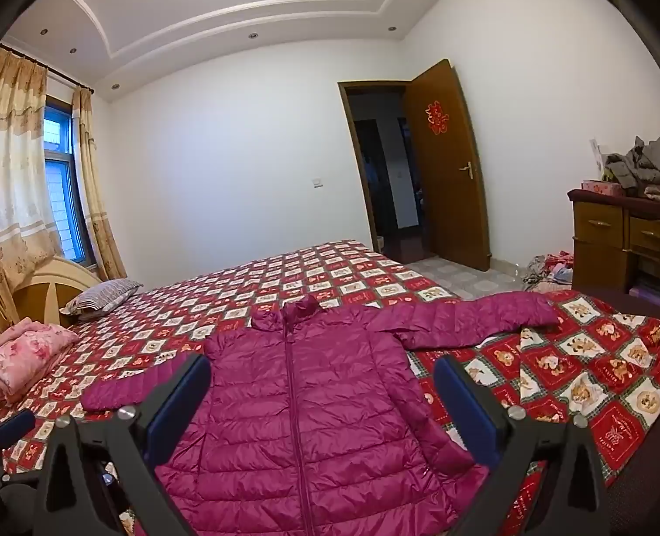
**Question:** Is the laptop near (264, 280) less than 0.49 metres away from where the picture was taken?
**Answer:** I can't spot any laptop.

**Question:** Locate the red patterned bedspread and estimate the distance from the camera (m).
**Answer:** (328, 273), 0.99 metres

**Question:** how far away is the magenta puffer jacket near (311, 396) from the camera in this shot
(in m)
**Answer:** Close to 0.36 metres.

